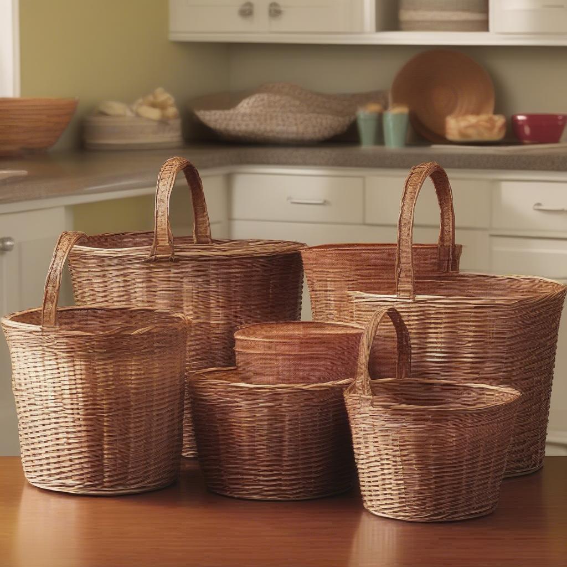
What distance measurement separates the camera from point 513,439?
5.35 ft

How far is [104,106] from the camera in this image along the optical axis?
229 inches

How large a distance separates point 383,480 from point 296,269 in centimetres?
55

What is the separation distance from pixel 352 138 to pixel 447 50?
47 centimetres

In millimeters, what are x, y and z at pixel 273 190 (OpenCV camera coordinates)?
(-31, -282, 5534)

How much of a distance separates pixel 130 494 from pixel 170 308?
32cm

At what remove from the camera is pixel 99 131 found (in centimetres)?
575

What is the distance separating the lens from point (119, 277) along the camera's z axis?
180cm

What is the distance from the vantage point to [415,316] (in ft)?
5.18

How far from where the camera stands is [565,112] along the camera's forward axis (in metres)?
6.28

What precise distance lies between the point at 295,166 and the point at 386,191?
0.34 m

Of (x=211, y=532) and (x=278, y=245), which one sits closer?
(x=211, y=532)

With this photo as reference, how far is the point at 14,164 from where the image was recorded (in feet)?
15.4

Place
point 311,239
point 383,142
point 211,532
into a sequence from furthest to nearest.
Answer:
point 383,142 → point 311,239 → point 211,532

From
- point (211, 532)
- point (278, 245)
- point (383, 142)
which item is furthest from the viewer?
point (383, 142)

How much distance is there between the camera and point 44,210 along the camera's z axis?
3963 millimetres

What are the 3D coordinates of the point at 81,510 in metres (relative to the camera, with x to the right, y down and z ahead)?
(-0.16, 0.18, 1.43)

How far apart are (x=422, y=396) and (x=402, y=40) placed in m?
4.61

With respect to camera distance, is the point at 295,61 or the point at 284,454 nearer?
the point at 284,454

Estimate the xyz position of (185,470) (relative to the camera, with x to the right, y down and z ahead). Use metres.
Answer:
(-0.09, 0.17, 1.67)

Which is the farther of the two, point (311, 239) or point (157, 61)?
point (157, 61)

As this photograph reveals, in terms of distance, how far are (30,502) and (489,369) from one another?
1.34 ft

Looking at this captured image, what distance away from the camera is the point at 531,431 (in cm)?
168
